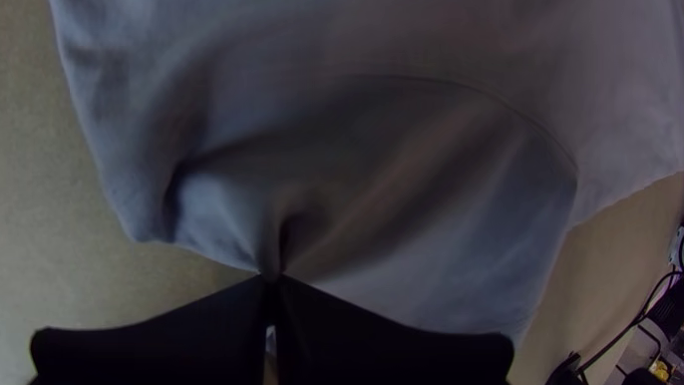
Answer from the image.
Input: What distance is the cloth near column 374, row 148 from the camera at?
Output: The camera is 114 millimetres from the cloth near column 374, row 148.
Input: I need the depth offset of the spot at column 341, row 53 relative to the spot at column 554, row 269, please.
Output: Something like -76 millimetres.
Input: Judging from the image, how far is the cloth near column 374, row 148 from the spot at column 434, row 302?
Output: That's roughly 83 millimetres.
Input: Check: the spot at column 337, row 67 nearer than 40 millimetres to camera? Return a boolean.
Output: false
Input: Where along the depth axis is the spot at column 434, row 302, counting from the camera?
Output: The camera is 153 millimetres from the spot at column 434, row 302.
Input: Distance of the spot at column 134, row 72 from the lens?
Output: 84 millimetres.
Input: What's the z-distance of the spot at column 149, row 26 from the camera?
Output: Close to 82 millimetres.
